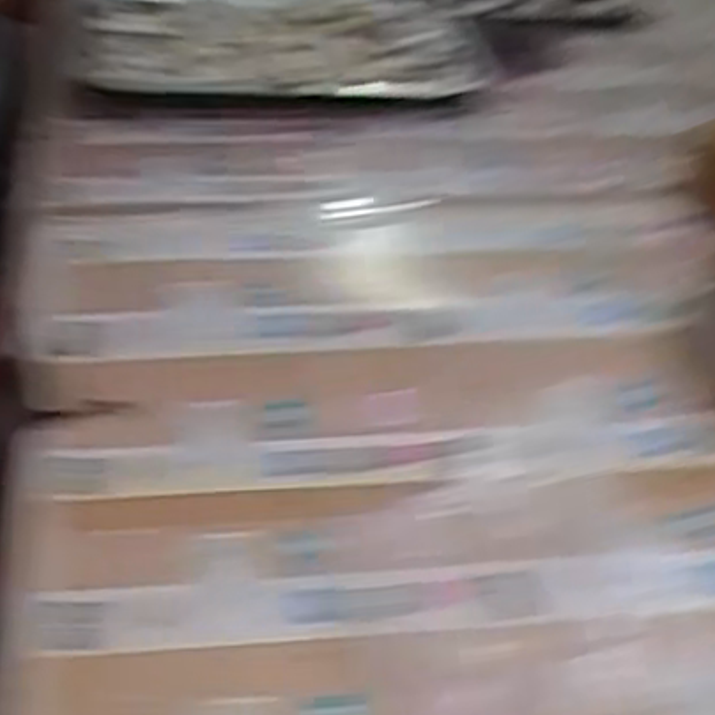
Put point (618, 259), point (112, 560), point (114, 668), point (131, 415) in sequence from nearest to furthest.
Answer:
point (114, 668) < point (112, 560) < point (131, 415) < point (618, 259)

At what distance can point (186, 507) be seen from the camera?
0.58 m

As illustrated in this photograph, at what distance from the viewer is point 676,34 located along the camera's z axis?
1111 millimetres

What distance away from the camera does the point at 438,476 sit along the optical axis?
597 millimetres

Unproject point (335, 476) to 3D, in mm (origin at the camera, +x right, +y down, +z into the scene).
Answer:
(-11, 60, 602)

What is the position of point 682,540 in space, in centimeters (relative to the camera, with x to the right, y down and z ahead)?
(15.2, 8.6, 56.8)

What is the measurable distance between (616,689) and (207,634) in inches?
6.76

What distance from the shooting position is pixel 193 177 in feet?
2.73

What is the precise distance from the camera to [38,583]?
529 millimetres

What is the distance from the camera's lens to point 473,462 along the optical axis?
60.9 centimetres

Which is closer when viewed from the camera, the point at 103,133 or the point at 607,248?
the point at 607,248

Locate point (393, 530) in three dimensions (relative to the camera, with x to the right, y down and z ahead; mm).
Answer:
(17, 80, 554)

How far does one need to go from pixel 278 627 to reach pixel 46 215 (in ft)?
1.20

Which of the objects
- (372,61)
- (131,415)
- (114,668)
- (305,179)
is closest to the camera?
(114,668)

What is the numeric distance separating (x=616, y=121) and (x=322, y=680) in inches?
26.01

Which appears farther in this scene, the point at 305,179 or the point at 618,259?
the point at 305,179

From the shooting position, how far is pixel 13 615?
1.678ft

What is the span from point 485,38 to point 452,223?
0.37 m

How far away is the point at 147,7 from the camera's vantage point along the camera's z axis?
103.7 cm

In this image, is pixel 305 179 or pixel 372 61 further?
pixel 372 61

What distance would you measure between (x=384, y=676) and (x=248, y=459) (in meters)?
0.16

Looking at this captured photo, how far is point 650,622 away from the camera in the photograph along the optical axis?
0.51 m

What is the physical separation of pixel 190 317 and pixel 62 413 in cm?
9.0
